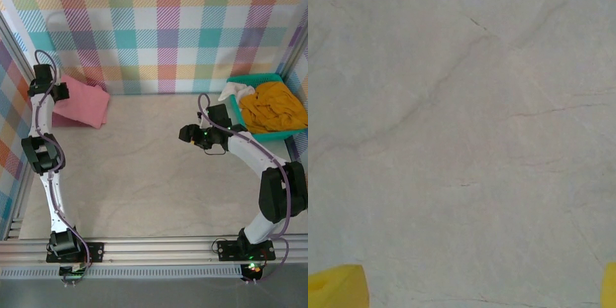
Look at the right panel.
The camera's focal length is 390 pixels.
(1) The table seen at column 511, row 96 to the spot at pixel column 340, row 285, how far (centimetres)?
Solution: Straight line: 19.0 centimetres.
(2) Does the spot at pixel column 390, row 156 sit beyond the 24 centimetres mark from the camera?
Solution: yes
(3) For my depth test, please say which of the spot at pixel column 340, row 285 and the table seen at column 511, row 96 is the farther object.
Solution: The table seen at column 511, row 96 is more distant.
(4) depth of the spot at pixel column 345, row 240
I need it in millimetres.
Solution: About 377 millimetres from the camera.
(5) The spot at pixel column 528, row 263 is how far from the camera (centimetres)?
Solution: 24.4 centimetres from the camera.
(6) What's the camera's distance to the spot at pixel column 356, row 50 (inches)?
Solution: The depth is 14.2 inches.
